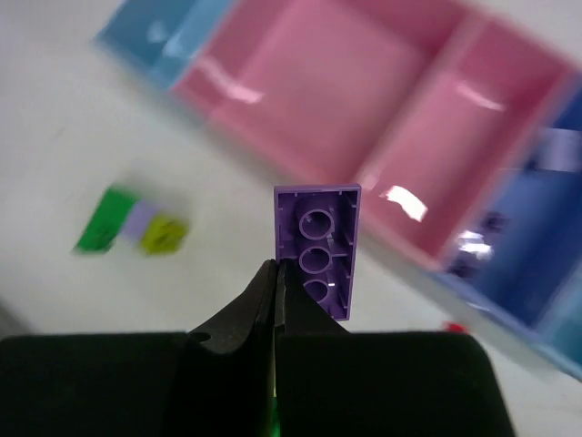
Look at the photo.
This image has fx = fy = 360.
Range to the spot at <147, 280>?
about 0.323m
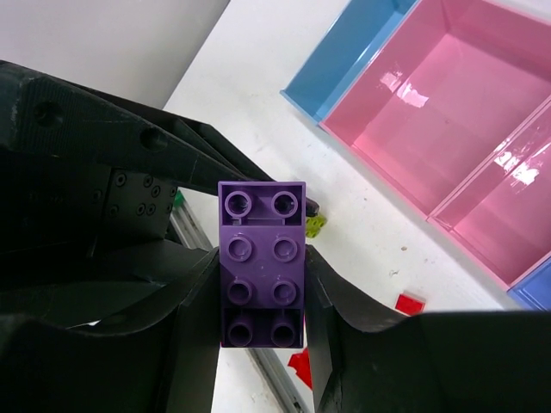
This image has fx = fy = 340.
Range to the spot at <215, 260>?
about 0.123m
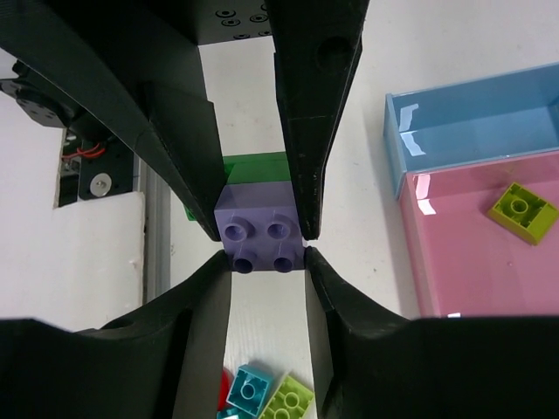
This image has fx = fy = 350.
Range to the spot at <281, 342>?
about 0.332m
